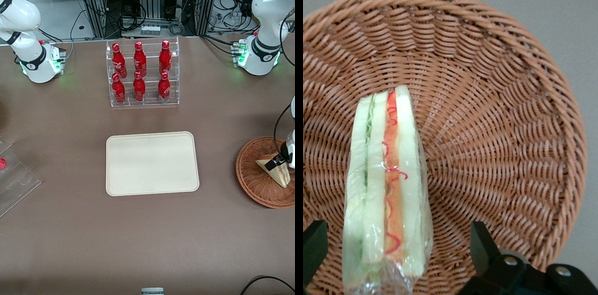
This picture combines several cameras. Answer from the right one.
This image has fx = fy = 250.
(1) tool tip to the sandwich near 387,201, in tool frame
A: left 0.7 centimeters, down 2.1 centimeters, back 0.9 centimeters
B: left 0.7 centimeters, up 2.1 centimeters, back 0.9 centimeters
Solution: B
